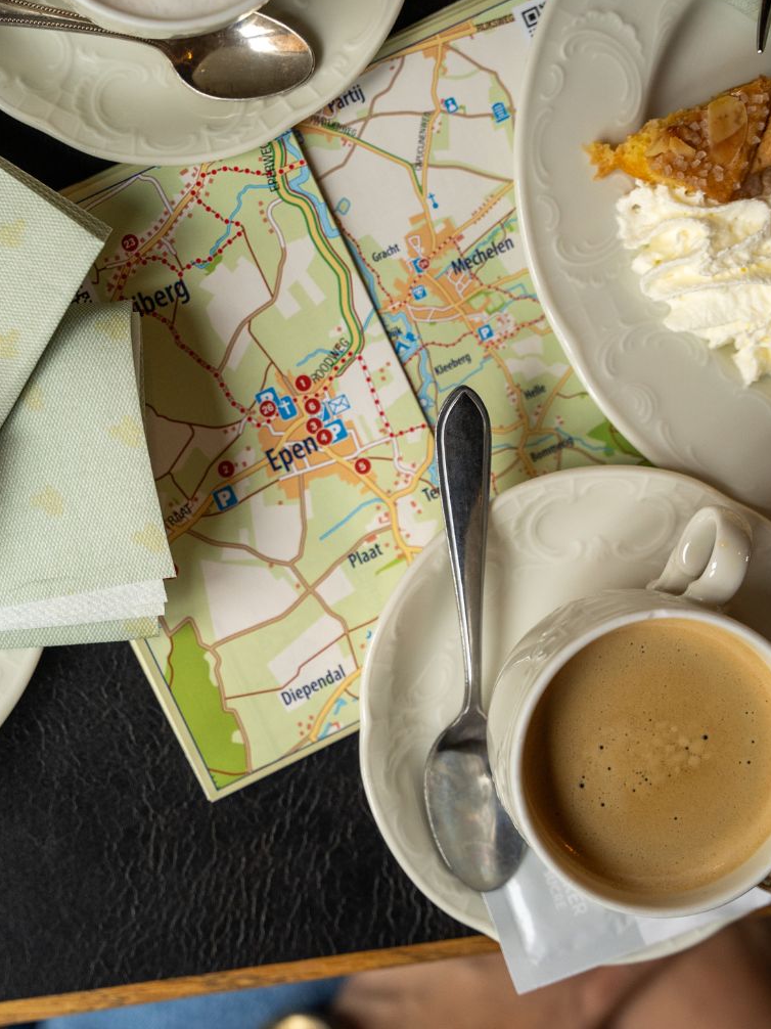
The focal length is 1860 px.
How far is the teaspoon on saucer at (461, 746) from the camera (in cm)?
52.2
